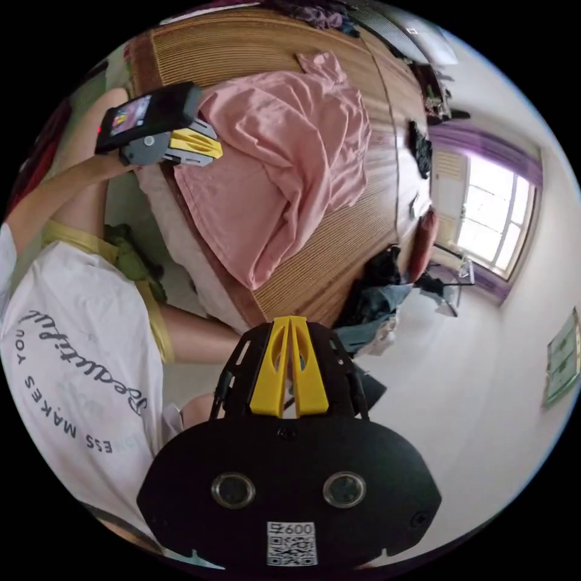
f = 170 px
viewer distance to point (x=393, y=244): 66.9cm.
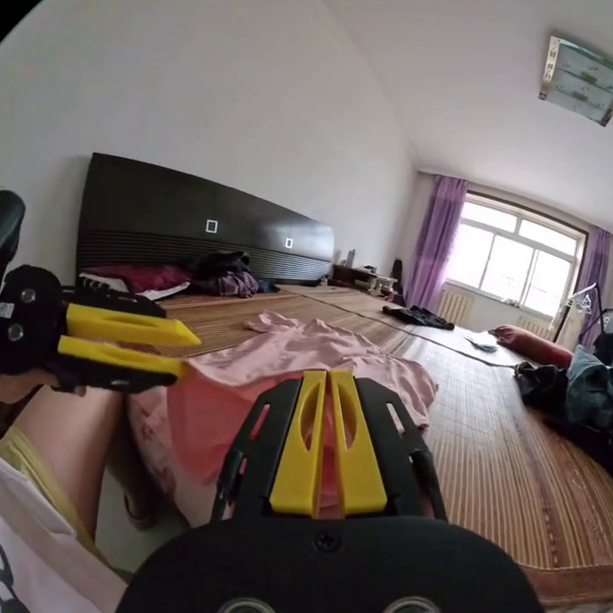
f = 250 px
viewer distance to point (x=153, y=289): 123.5cm.
